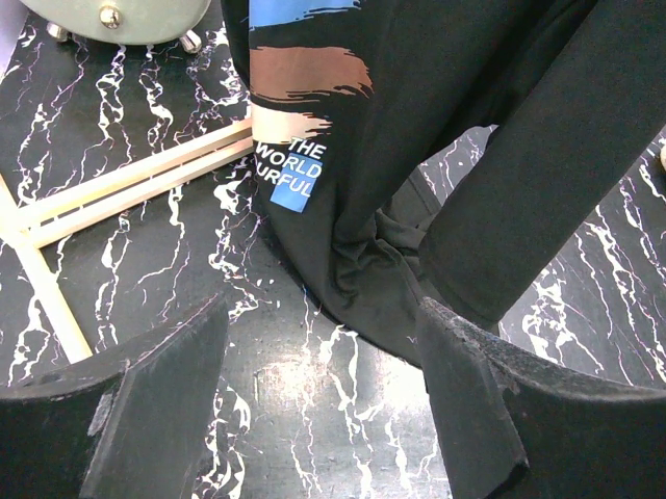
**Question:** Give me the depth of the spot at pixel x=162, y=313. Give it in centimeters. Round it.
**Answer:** 37

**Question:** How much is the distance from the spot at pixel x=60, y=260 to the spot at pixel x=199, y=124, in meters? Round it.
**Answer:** 0.21

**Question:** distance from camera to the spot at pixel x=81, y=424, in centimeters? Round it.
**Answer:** 6

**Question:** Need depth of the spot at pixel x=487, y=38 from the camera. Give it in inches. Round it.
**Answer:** 8

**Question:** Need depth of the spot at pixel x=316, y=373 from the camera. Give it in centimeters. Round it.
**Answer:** 36

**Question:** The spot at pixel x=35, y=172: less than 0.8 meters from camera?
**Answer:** yep

